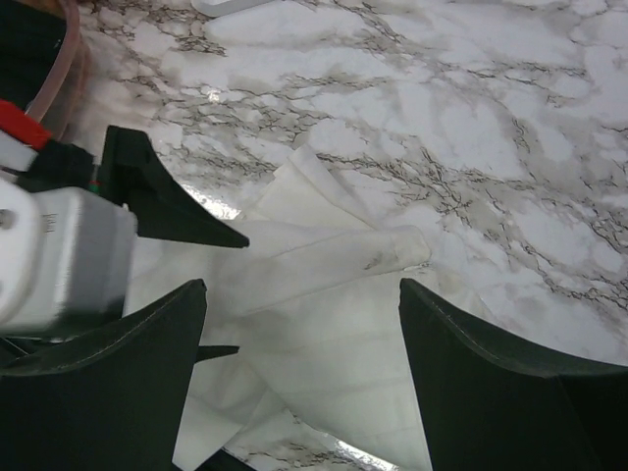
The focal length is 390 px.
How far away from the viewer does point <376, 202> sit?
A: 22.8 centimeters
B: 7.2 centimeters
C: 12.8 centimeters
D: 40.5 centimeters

D

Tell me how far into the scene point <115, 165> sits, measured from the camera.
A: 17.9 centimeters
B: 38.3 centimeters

A

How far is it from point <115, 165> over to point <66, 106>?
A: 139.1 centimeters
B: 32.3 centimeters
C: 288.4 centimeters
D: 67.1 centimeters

B

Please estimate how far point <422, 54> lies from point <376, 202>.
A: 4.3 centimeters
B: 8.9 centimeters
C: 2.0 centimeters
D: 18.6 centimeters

D

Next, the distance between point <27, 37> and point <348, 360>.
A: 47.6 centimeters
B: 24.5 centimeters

A

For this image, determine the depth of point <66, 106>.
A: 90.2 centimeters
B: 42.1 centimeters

B

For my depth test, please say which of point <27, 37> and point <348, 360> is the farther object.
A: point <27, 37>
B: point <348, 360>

A

